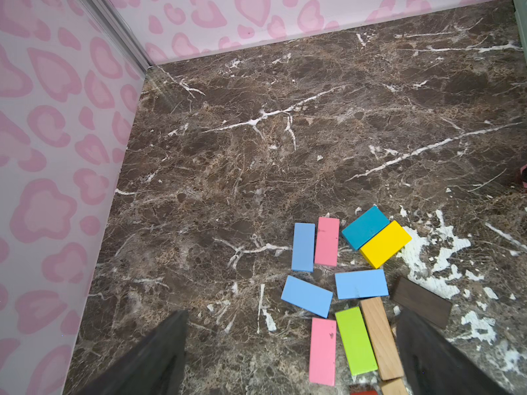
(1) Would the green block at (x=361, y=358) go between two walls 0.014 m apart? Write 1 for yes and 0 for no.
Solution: 0
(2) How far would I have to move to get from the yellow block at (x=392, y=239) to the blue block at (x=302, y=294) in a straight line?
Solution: 0.133 m
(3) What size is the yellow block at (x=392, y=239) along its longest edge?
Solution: 0.062 m
